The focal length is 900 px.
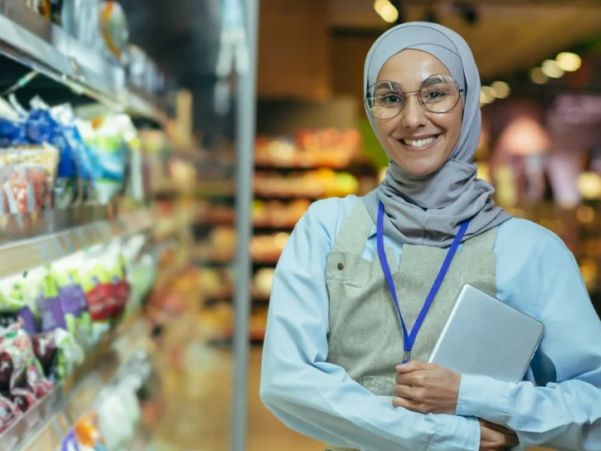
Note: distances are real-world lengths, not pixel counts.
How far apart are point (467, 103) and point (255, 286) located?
810 centimetres

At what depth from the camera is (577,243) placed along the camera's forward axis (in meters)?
11.3

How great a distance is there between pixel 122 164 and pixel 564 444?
1.61m

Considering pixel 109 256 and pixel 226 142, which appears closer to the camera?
pixel 109 256

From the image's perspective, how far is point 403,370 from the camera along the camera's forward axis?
1.36 metres

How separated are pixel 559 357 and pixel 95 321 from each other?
1365 millimetres

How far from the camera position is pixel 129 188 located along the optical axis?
282 cm

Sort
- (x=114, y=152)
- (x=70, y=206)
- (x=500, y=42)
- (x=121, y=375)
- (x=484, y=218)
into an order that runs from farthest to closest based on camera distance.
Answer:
(x=500, y=42) → (x=121, y=375) → (x=114, y=152) → (x=70, y=206) → (x=484, y=218)

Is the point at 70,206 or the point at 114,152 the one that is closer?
the point at 70,206

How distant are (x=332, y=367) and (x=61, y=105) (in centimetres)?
122

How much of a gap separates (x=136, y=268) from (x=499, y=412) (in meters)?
1.95

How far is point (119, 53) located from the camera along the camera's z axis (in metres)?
2.51

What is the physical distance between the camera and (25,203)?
68.1 inches

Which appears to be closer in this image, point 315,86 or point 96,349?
point 96,349

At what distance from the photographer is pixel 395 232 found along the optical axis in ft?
4.87

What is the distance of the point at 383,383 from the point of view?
1429 mm

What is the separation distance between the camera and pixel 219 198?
666 cm

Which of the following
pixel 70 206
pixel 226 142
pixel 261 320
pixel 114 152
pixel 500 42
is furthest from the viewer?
pixel 500 42

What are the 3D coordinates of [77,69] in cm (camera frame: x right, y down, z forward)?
(-48, -34, 195)

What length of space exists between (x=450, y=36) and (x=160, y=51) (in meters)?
2.77

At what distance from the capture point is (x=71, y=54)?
1.93 meters

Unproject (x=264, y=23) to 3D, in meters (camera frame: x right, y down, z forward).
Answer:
(-0.40, -2.23, 9.96)

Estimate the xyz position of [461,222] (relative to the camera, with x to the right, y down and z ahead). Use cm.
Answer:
(27, -1, 148)
